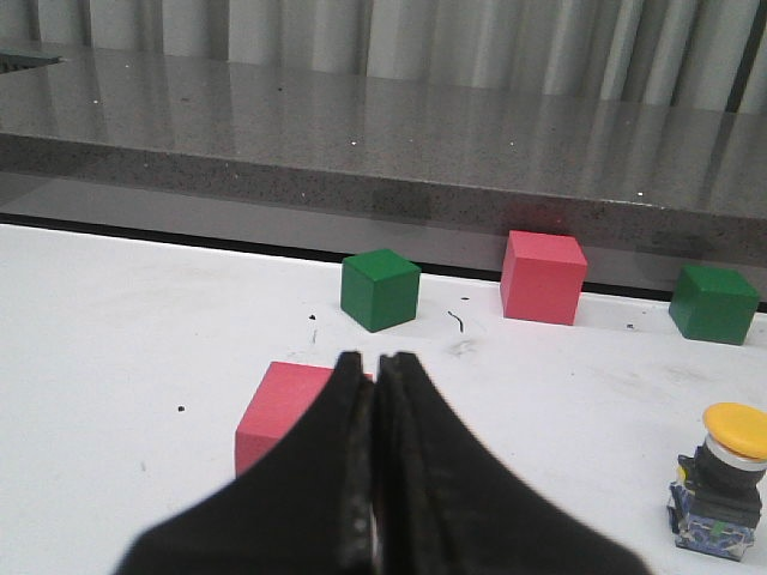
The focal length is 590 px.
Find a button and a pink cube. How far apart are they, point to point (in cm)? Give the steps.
Button: at (724, 482), depth ≈ 29.6 cm
Pink cube: at (282, 413), depth ≈ 29.5 cm
Offset in the image plane ≈ 22.4 cm
Depth offset = 29.6 − 29.5 = 0.1 cm
Distance = √(offset in the image plane² + depth offset²) = √(22.4² + 0.1²) = 22.4 cm
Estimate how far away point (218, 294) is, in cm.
52.0
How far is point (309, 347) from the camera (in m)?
0.455
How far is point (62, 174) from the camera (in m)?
0.596
